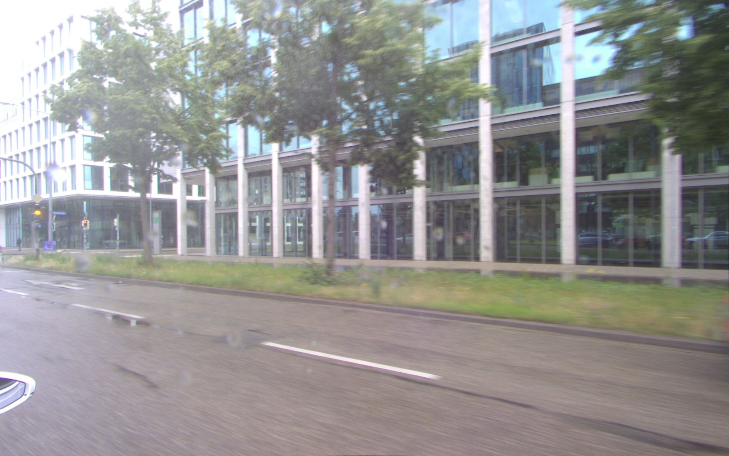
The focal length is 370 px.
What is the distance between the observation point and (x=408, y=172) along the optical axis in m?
11.5

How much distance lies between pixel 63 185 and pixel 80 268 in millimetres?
41320

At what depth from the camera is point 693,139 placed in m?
8.03

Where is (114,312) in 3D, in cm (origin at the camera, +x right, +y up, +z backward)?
(-501, -149, -745)

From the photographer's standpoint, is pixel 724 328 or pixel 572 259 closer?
pixel 724 328

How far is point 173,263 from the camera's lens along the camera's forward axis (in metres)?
18.5

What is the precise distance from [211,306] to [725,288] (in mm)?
12791

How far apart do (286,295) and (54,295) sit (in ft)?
20.2

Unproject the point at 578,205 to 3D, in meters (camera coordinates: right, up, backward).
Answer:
(10.72, 1.44, -18.68)

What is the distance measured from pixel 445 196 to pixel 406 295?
14399mm

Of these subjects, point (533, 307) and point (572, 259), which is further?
point (572, 259)

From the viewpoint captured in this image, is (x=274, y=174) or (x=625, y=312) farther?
(x=274, y=174)

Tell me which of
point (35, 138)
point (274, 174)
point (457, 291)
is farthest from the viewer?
point (35, 138)

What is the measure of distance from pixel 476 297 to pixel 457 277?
3.85 m

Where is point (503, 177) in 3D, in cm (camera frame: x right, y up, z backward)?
(819, 328, -2210)

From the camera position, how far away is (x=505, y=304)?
7.57 m

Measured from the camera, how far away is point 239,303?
8.61 metres

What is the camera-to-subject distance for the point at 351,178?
2834 cm

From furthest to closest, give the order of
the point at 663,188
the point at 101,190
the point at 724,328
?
the point at 101,190 → the point at 663,188 → the point at 724,328

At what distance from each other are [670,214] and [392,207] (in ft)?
49.8

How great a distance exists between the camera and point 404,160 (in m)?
11.5

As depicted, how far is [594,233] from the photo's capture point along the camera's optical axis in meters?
18.4

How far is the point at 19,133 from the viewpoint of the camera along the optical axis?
5567 cm
